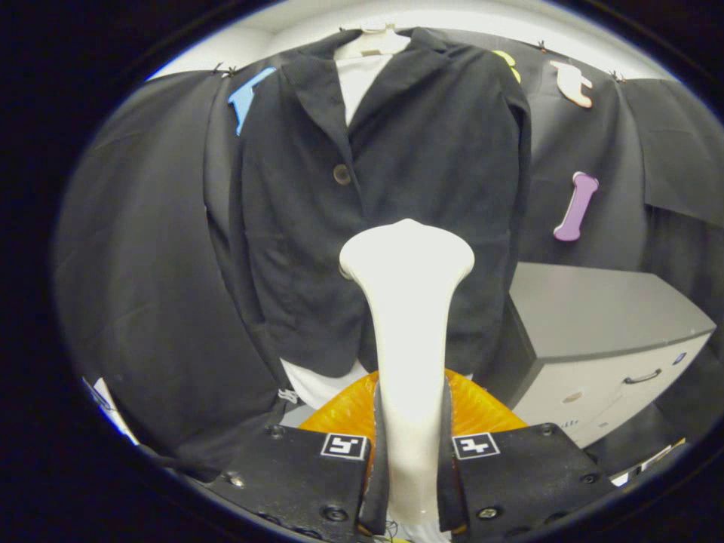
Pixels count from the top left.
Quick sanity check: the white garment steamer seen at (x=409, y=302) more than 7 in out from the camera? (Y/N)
N

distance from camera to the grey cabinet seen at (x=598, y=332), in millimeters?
193 mm from the camera.

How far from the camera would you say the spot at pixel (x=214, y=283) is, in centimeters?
Roughly 90.1 cm from the viewpoint.

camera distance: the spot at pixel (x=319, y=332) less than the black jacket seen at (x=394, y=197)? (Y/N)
N

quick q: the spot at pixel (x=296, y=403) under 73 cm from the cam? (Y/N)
N

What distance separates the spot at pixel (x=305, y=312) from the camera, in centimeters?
Looks like 32.9 cm.

